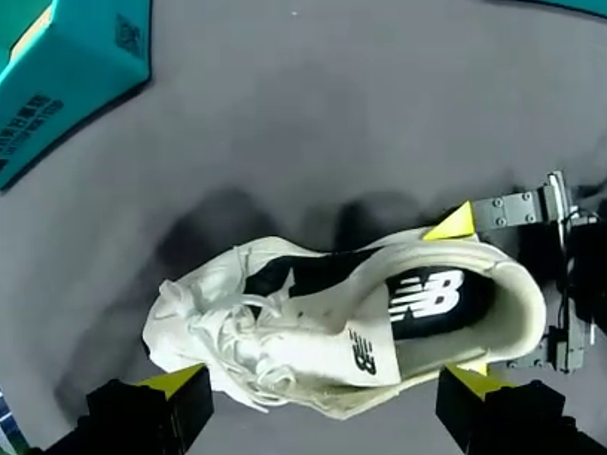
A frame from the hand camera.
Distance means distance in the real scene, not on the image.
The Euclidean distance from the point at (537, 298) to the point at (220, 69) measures 290 millimeters.
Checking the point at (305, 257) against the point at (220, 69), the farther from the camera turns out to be the point at (220, 69).
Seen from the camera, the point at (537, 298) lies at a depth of 113 millimeters.
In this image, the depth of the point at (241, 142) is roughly 253 millimeters.
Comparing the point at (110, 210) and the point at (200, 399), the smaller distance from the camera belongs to the point at (200, 399).
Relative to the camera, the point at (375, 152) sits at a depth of 233 millimeters.
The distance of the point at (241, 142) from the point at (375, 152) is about 109 millimeters.
